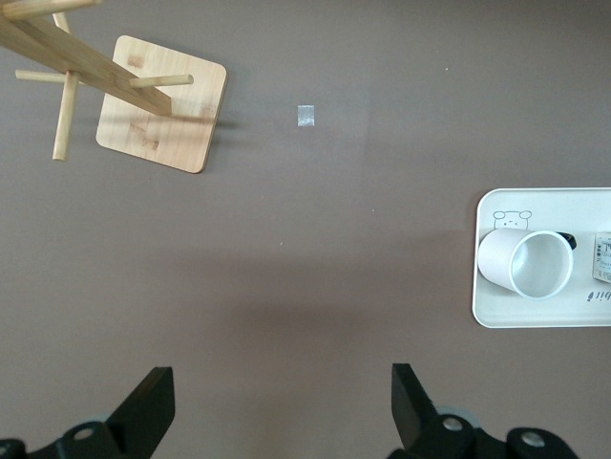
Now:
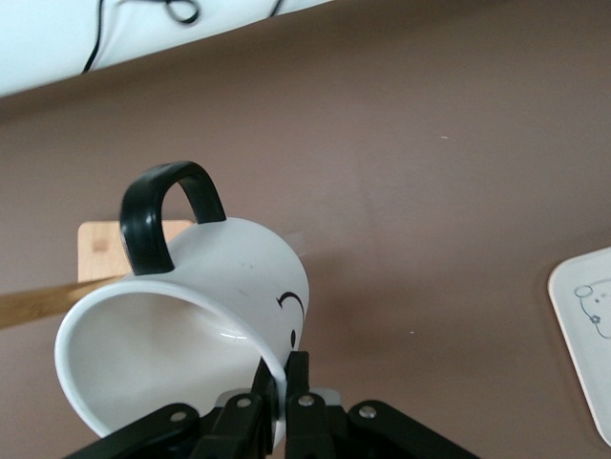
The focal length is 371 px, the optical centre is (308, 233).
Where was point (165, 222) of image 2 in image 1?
[202, 59]
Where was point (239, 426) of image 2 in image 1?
on the gripper
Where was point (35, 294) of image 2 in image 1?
[114, 64]
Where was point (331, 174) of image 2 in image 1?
[353, 67]
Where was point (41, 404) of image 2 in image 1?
[46, 186]
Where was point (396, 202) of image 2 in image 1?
[395, 107]
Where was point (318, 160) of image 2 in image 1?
[346, 51]
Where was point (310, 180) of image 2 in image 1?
[334, 66]
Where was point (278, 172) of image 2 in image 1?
[310, 50]
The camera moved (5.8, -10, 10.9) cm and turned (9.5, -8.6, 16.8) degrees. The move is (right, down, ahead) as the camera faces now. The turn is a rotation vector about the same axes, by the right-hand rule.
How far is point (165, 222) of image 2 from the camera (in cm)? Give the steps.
In image 1: (202, 59)
Lens distortion: small
Without the rotation = (202, 59) rotated by (-9.5, 8.6, -16.8) degrees = (231, 160)
Parallax in x = 231 - 165 = 66 px
Pixels from centre = 231 - 308 = -77 px
Depth = (focal length * move right - pixels from centre * move ahead) / parallax = (371 * 5.8 - (-77) * 10.9) / 66 = (2151.8 - (-839.3)) / 66 = 2991.1 / 66 = 45.3 cm
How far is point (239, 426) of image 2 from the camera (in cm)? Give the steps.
In image 1: it moves with the camera, so can't triangulate
Estimated depth ~ 10.3 cm
